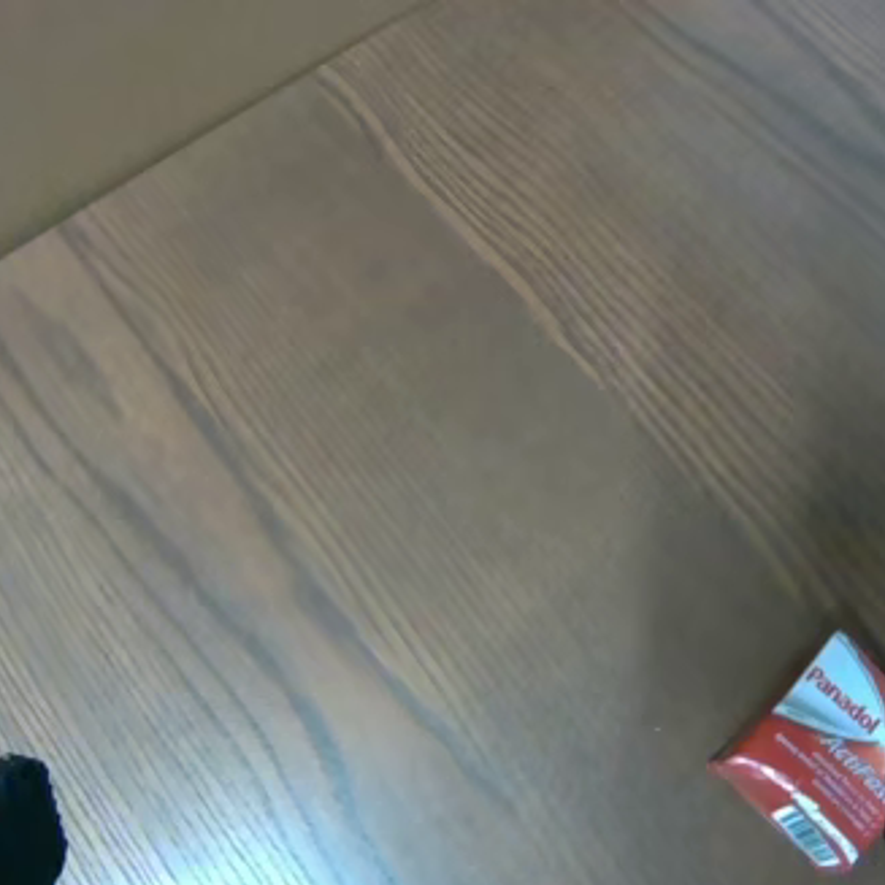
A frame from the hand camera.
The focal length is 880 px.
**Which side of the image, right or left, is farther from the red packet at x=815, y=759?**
left

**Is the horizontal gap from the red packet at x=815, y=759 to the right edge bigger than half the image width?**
no

